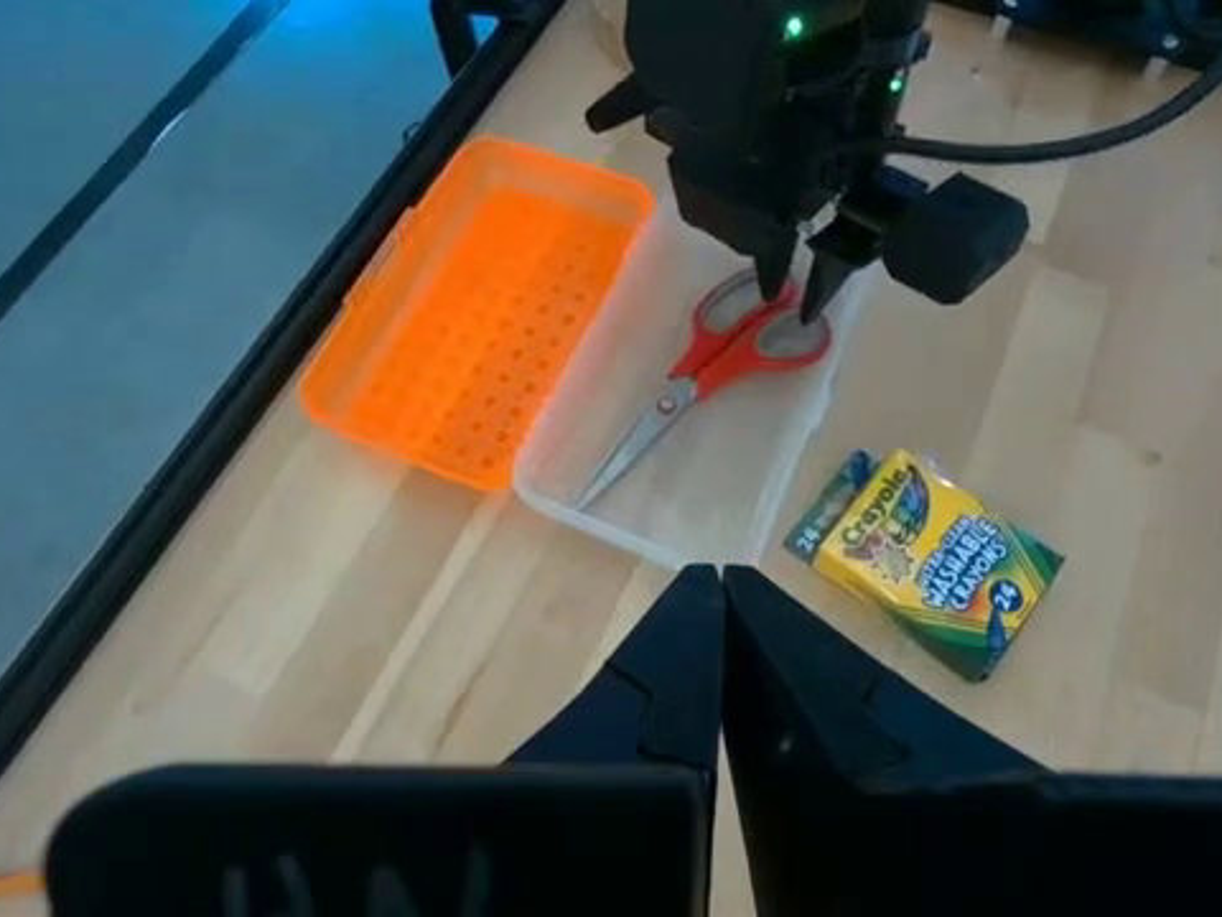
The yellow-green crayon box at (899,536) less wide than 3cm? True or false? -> False
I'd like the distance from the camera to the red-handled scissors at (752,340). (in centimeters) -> Somewhere near 48.0cm.
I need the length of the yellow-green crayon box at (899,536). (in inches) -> Looks like 4.6in.
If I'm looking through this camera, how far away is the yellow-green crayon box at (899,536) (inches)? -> Roughly 16.0in from the viewpoint.
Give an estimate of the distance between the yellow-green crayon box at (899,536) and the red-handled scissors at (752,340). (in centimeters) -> approx 14.5cm
